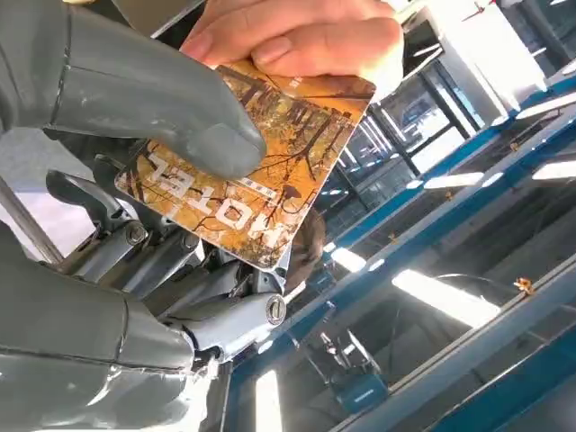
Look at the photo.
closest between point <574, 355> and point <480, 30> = Point <574, 355>.
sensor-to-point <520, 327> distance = 7.9ft.
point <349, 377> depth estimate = 7.2ft.
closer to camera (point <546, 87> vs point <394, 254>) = Point <394, 254>.
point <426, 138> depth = 17.8ft.
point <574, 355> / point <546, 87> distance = 14.3ft.
